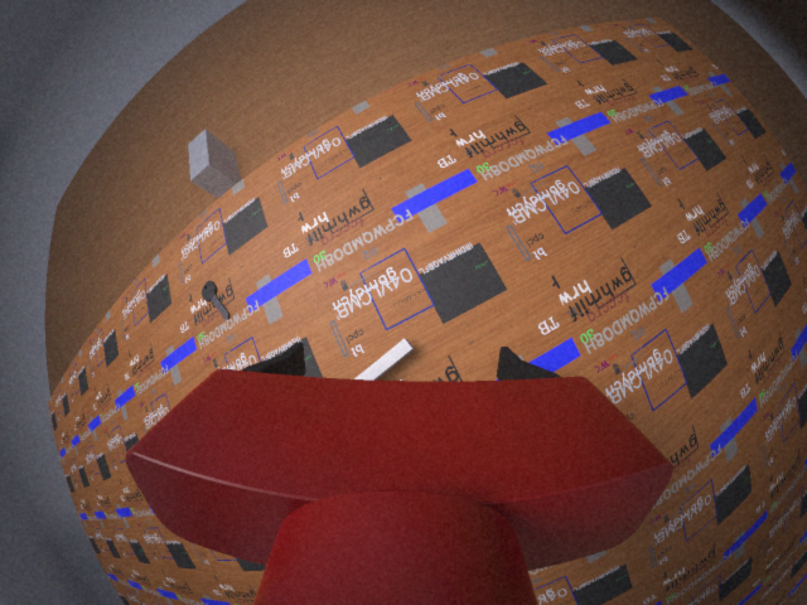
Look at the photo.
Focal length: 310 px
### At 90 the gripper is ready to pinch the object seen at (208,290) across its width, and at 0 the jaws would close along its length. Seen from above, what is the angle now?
40 degrees

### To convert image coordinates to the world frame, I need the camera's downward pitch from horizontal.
75 degrees

